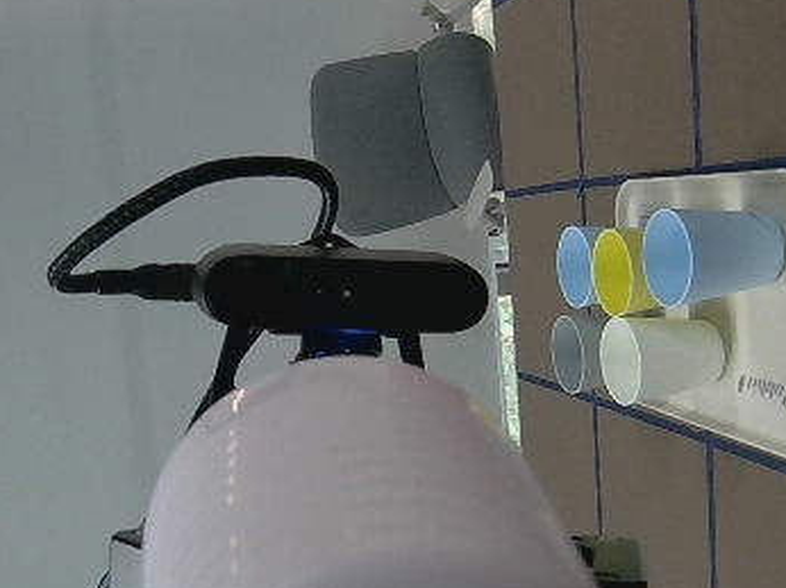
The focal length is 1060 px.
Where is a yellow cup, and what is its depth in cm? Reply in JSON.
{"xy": [621, 284], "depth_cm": 91.8}
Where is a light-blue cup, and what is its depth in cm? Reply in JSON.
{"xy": [703, 253], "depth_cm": 78.5}
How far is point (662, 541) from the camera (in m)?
1.059
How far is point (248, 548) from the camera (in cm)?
13.2
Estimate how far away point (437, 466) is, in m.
0.141
